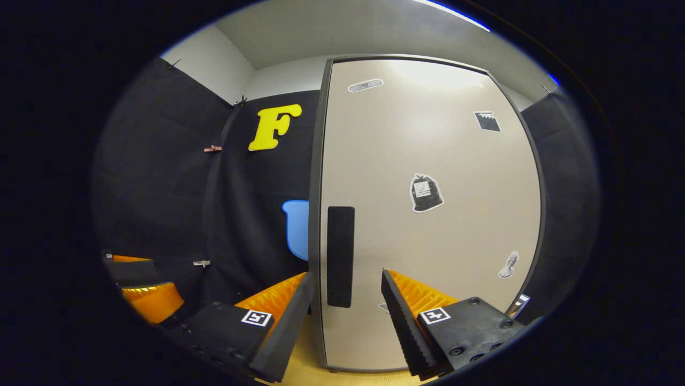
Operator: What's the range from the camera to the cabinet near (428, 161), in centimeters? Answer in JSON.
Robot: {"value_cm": 19.7}
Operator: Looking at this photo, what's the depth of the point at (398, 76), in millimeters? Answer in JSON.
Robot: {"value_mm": 227}
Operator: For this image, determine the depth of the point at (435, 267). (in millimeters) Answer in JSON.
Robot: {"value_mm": 175}
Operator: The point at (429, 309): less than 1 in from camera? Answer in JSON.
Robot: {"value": false}
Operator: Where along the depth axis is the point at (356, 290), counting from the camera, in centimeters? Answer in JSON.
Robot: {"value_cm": 19.1}
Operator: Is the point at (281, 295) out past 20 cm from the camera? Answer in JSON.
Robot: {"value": false}
